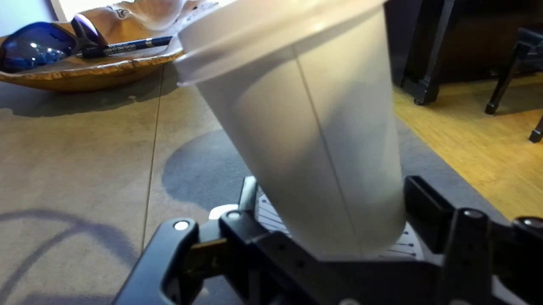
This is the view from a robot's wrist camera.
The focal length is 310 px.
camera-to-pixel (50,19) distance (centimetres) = 68.6
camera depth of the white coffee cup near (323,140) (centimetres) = 10.1
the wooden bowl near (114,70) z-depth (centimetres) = 26.3
